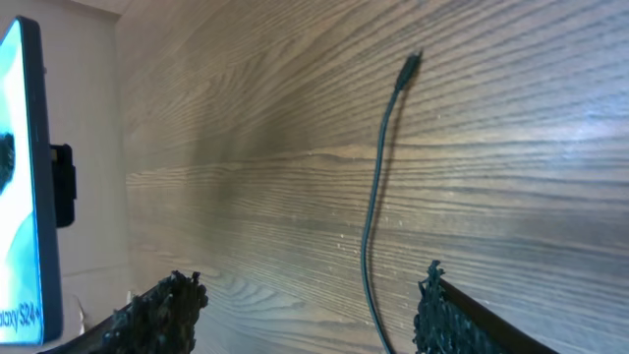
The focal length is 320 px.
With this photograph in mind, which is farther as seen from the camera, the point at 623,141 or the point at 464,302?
the point at 623,141

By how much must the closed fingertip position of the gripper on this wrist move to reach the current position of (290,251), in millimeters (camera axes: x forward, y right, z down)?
(262, -24, 50)

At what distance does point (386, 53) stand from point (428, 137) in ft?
0.256

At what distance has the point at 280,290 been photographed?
1.225 ft

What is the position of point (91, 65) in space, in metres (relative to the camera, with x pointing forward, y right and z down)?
(0.780, -0.543, -0.272)

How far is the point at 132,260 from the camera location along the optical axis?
792 millimetres

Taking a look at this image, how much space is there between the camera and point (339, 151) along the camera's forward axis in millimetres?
299

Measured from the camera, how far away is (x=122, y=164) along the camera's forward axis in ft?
2.654

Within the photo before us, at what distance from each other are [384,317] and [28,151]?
26.7cm

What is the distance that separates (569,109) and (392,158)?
11.7 centimetres

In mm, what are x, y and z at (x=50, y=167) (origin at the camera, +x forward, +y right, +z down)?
(150, -124, -4)

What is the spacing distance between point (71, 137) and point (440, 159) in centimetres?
83.9

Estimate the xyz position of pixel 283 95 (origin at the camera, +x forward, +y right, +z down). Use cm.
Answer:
(35.1, -3.1, -8.7)

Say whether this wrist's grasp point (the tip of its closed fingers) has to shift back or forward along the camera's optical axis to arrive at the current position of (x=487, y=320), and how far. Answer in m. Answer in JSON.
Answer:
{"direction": "back", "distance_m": 0.029}

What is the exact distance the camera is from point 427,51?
0.235 m

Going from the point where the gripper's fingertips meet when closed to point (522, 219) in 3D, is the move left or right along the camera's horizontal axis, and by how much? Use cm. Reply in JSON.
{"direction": "right", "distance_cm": 13.2}

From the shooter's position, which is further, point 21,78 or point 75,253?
point 75,253

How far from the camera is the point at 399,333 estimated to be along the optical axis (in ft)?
0.865

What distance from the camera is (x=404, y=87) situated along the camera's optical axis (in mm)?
249

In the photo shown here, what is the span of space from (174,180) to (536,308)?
54.9cm

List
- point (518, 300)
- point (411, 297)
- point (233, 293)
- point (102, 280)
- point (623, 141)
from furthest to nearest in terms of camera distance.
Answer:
point (102, 280), point (233, 293), point (411, 297), point (518, 300), point (623, 141)

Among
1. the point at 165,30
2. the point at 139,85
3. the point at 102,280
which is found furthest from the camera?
the point at 102,280

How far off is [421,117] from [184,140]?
0.420m

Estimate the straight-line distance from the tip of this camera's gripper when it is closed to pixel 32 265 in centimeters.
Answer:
12.7

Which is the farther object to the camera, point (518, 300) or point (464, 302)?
point (518, 300)

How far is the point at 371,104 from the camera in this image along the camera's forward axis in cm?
27.1

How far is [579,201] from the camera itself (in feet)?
0.584
